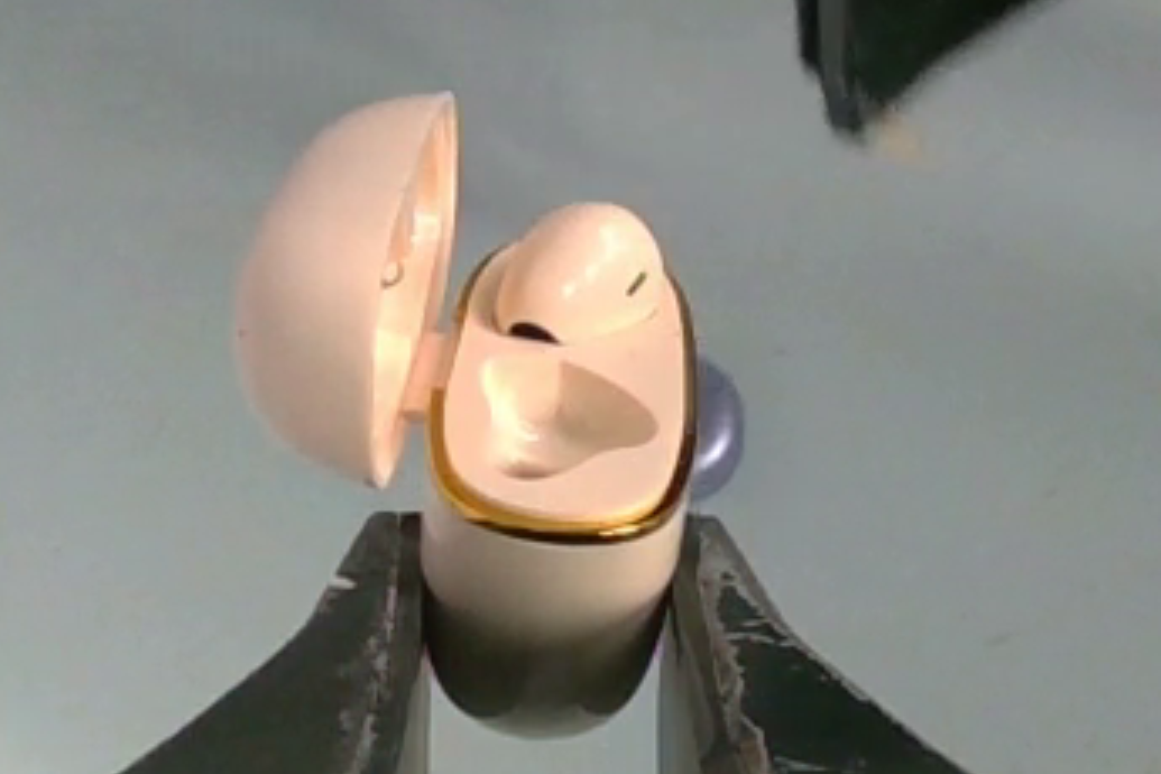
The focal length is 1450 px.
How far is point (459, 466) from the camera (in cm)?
11.7
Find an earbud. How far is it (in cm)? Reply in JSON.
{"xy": [587, 280], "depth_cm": 13.3}
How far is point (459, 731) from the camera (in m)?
0.089
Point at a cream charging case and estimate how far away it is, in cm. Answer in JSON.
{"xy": [556, 418], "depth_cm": 12.4}
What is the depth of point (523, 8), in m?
0.523
